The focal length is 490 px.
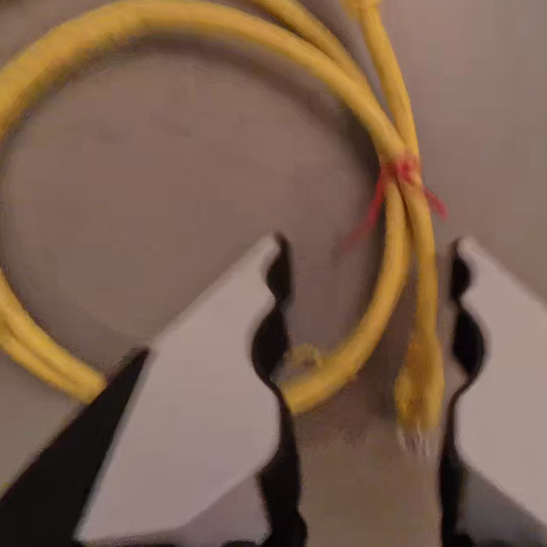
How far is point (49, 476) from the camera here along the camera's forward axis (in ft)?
0.246

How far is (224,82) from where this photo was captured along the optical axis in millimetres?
151

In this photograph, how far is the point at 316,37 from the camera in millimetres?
141

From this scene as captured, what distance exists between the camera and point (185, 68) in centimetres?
15.1

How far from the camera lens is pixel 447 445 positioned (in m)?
0.074

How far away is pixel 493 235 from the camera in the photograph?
0.500 feet

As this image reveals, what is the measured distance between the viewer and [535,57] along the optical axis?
0.144m

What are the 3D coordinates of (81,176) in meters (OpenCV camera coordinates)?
(-0.052, -0.028, 0.158)

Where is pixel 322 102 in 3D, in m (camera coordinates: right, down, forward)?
(0.017, -0.052, 0.150)

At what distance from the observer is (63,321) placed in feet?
0.540

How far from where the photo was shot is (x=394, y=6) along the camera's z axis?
14.5 centimetres
